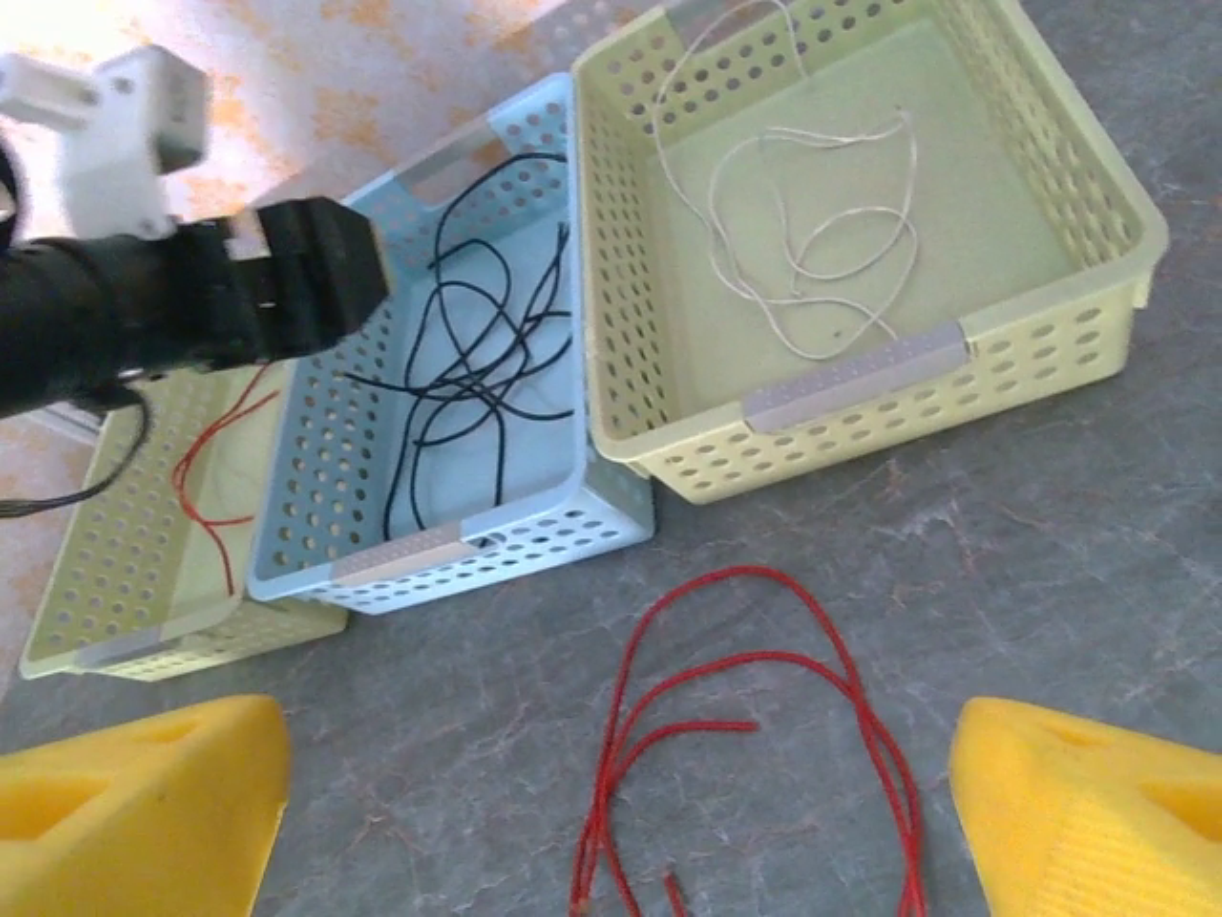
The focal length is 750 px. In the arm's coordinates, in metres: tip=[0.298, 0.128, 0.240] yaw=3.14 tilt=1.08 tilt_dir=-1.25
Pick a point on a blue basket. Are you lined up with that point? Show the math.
Blue basket: at (569, 507)
Spot straight below the gripper: (948, 835)
Gap right in the image ≈ -0.115 m
Gap up in the image ≈ 0.127 m
Image right, in the arm's axes = (cos(yaw), sin(yaw)) = (cos(3.14), sin(3.14)) = (-1.000, 0.002)
Image up, in the arm's axes = (-sin(yaw), cos(yaw)) = (-0.002, -1.000)
Move = gap right × image right + gap up × image up = -0.115 × (-1.000, 0.002) + 0.127 × (-0.002, -1.000) = (0.115, -0.127) m
New position = tip + move = (0.298, 0.128) + (0.115, -0.127) = (0.413, 0.001) m
Length of the move = √(0.115² + (-0.127)²) = 0.171 m
Lined up (within 0.02 m)? 0.171 ≥ 0.02, so no
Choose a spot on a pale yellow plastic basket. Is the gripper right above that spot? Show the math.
Pale yellow plastic basket: at (1041, 230)
Spot straight below the gripper: (948, 835)
Gap right in the image ≈ 0.094 m
Gap up in the image ≈ 0.242 m
Image right, in the arm's axes = (cos(yaw), sin(yaw)) = (cos(3.14), sin(3.14)) = (-1.000, 0.002)
Image up, in the arm's axes = (-sin(yaw), cos(yaw)) = (-0.002, -1.000)
Move = gap right × image right + gap up × image up = 0.094 × (-1.000, 0.002) + 0.242 × (-0.002, -1.000) = (-0.094, -0.242) m
New position = tip + move = (0.298, 0.128) + (-0.094, -0.242) = (0.204, -0.114) m
Length of the move = √((-0.094)² + (-0.242)²) = 0.260 m
Lined up (within 0.02 m)? 0.260 ≥ 0.02, so no
